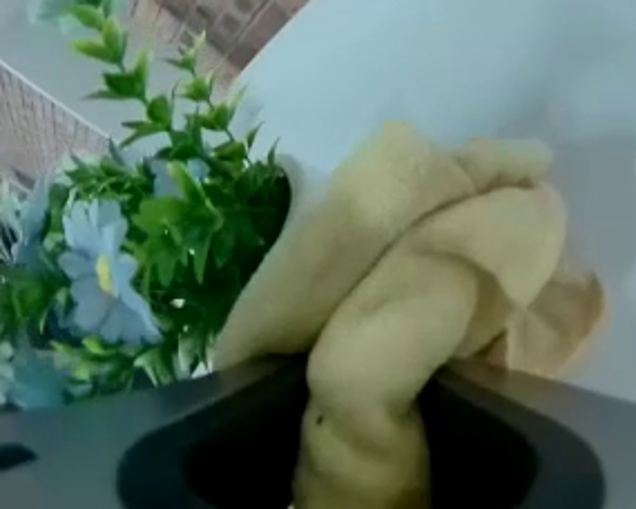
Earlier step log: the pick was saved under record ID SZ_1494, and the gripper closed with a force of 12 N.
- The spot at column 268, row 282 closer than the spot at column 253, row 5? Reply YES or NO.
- YES
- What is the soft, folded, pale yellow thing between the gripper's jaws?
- It is a piece of cloth that has been bunched up.
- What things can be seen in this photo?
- There is a bunched cloth, a leafy green plant with flowers, a pale surface and the dark gripper.
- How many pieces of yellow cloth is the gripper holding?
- Just one
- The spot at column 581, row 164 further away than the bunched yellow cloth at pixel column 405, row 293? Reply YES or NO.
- YES
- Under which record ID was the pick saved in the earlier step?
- The pick was saved under record ID SZ_1494.
